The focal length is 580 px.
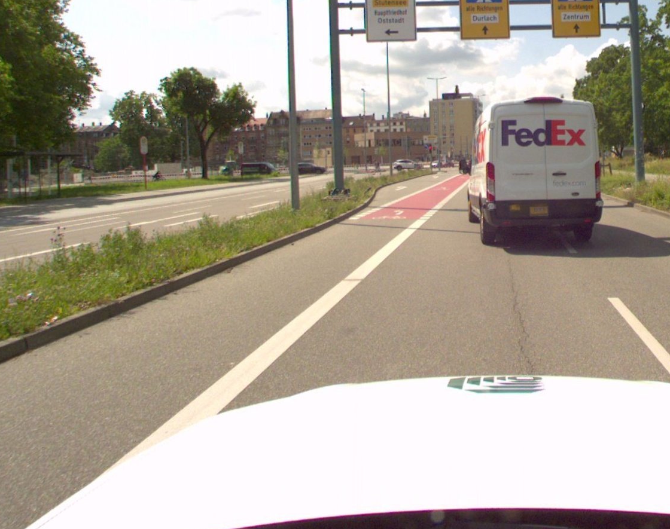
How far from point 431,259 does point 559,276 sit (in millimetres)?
2368

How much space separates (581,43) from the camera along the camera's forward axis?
17947 millimetres

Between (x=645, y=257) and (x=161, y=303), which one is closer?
(x=161, y=303)

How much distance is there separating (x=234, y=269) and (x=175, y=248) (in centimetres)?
171

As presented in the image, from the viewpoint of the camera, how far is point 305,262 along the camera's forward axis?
923 centimetres

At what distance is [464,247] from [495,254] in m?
1.04

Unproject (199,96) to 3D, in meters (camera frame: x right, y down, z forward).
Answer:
(-12.30, -15.77, 58.08)

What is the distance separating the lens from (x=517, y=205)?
29.3 ft

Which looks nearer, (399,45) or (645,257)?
(645,257)

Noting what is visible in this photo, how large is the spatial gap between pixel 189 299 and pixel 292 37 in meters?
9.90

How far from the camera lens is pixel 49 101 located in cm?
4264

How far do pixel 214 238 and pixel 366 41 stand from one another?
11746 mm

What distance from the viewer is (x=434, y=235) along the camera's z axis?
1189 cm

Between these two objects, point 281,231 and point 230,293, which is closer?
point 230,293

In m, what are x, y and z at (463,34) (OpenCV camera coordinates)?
(4.31, -7.74, 18.84)

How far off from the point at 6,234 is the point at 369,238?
1316cm

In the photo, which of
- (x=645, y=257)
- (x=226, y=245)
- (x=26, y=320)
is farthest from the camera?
(x=226, y=245)

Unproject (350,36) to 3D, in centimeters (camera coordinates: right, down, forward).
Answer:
(50, -769, 1955)

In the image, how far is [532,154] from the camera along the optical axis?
28.8ft

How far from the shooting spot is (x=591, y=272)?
7.24 metres

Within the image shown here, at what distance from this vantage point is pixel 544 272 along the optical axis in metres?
7.46

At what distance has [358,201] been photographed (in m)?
19.4

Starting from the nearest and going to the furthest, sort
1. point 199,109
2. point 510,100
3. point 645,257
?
1. point 645,257
2. point 510,100
3. point 199,109
